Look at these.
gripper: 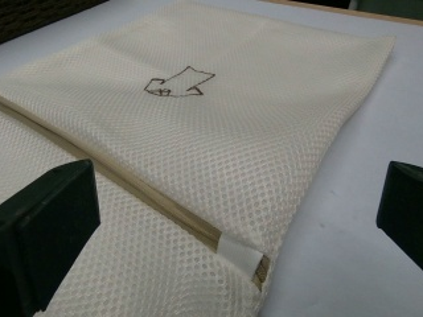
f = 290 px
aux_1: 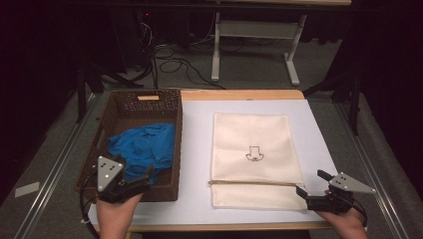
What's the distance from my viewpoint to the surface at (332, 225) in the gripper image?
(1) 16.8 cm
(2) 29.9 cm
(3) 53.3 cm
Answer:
(1) 16.8 cm
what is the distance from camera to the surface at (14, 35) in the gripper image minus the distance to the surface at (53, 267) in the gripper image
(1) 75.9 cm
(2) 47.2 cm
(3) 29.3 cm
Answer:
(3) 29.3 cm
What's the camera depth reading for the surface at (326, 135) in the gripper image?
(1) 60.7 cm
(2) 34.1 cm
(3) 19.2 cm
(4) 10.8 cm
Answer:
(3) 19.2 cm
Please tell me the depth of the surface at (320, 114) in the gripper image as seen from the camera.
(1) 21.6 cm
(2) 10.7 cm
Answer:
(1) 21.6 cm
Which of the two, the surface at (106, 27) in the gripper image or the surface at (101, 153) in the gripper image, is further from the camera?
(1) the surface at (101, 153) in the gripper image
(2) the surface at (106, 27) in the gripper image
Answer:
(2) the surface at (106, 27) in the gripper image
